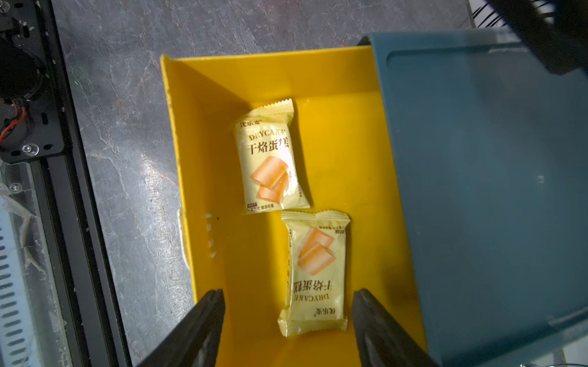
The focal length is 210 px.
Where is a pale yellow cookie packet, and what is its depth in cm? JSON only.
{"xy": [313, 307], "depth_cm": 15.6}
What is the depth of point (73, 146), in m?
0.279
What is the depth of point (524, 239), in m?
0.123
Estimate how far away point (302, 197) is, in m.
0.159
